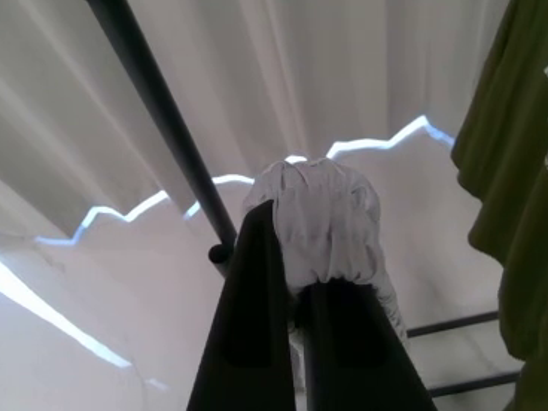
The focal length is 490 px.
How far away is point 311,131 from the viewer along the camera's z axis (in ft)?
4.331

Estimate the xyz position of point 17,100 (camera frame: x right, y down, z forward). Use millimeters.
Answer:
(-586, -240, 1074)

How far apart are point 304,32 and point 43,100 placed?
616 millimetres

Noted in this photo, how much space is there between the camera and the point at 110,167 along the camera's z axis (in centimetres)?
134.8

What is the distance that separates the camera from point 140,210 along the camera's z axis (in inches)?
59.76

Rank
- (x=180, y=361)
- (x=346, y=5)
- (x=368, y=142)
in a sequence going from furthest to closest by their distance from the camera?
(x=368, y=142), (x=180, y=361), (x=346, y=5)

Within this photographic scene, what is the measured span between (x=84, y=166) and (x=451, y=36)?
1.003m

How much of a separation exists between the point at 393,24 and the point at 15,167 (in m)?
1.015

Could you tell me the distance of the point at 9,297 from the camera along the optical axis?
56.84 inches

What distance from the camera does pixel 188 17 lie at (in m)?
1.010

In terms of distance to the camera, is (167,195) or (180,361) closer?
(180,361)

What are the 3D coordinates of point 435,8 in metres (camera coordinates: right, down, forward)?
(0.365, -0.447, 1.137)

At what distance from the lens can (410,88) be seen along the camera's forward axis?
1.342 meters

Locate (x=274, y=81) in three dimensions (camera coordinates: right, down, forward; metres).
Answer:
(0.001, -0.299, 1.183)

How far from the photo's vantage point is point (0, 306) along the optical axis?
143.4cm

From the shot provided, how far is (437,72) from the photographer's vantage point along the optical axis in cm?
131.3

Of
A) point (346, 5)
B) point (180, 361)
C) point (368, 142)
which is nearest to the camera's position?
point (346, 5)

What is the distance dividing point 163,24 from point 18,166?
0.574 m

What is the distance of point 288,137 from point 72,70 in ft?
1.975

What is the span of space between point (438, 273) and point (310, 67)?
60.9 cm

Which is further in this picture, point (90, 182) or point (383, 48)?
point (90, 182)

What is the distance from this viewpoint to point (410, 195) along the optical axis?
1.386m

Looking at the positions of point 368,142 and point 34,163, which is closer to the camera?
point 34,163
